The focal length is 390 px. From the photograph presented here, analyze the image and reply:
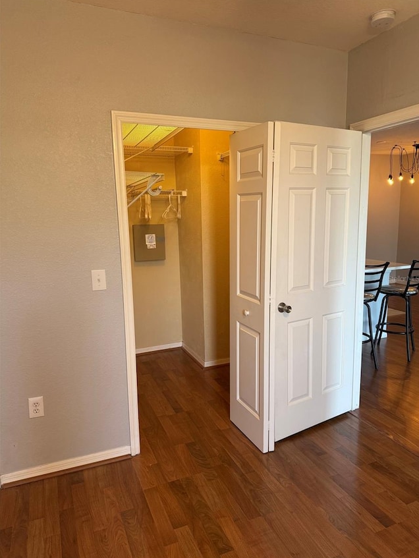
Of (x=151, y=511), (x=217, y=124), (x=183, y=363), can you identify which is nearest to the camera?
(x=151, y=511)

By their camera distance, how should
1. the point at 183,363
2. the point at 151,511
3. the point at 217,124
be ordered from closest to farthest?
the point at 151,511, the point at 217,124, the point at 183,363

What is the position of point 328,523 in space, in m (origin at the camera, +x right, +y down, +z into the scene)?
(0.61, 1.25, 1.98)

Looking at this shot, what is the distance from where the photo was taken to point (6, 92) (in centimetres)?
203

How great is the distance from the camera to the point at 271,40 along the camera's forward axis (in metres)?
2.57

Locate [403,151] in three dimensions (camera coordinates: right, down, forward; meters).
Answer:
(3.77, -2.48, 7.48)

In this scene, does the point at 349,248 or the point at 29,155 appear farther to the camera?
the point at 349,248

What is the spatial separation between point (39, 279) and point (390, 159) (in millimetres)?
7774

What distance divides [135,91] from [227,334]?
8.52 ft

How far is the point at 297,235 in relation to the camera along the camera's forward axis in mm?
2489

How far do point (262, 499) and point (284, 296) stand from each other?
118 cm

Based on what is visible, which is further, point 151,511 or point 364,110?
point 364,110

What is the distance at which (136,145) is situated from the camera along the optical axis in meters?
3.91

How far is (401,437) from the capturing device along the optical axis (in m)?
2.71

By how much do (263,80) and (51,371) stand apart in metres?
2.33

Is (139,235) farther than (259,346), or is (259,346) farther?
(139,235)

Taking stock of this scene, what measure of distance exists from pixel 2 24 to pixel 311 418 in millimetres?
3050

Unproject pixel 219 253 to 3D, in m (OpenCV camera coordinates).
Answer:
(0.11, -0.26, 3.98)

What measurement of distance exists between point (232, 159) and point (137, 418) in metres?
1.87

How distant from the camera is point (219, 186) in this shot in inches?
152

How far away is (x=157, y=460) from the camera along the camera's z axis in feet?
8.34

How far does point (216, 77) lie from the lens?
2.46 meters

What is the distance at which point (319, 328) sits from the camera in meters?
2.73
